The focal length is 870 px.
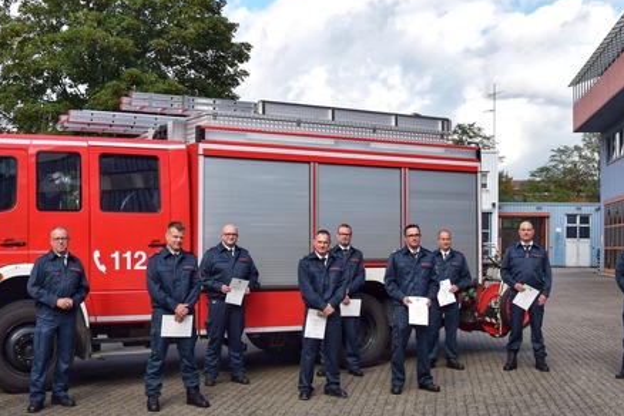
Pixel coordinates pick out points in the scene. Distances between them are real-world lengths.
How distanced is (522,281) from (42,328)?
5530 millimetres

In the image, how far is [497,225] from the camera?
51.4m

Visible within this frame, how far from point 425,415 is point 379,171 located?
3707 millimetres

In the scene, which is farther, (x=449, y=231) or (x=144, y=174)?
(x=449, y=231)

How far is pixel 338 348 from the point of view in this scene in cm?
878

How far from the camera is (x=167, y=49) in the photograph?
23867 millimetres

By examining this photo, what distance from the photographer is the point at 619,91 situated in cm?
3148

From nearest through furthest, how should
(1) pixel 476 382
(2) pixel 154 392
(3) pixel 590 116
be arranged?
(2) pixel 154 392 < (1) pixel 476 382 < (3) pixel 590 116

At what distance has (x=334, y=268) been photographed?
8.83 m

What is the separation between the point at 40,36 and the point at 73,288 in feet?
58.2

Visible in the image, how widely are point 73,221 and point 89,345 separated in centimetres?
125

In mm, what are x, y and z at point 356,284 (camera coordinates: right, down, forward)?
(460, 785, 9029)

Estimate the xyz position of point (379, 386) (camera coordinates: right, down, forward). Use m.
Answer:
(0.71, 1.90, 9.31)

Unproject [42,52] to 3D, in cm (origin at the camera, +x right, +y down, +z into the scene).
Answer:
(-751, -435, 2395)

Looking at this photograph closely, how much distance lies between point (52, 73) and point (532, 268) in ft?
56.1

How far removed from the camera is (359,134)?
35.5 feet

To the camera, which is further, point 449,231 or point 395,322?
point 449,231

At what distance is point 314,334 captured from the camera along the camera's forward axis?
28.5 ft

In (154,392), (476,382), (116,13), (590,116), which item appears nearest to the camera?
(154,392)

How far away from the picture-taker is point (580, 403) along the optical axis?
8404 mm

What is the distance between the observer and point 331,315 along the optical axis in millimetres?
8773

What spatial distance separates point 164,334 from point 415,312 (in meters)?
2.63

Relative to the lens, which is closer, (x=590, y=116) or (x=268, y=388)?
(x=268, y=388)
